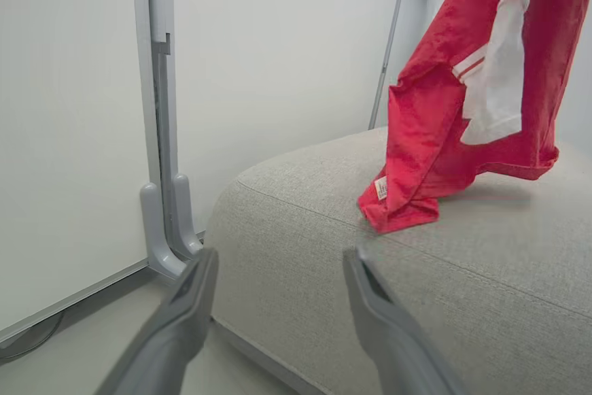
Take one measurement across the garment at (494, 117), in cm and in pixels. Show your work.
Real size: about 17.8 cm
Edge pixels: (389, 98), (554, 129)
Size in the image = sqrt((554 - 389)^2 + (129 - 98)^2) = 168 px
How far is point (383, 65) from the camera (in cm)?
136.1
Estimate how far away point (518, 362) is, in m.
0.272
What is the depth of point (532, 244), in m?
0.310
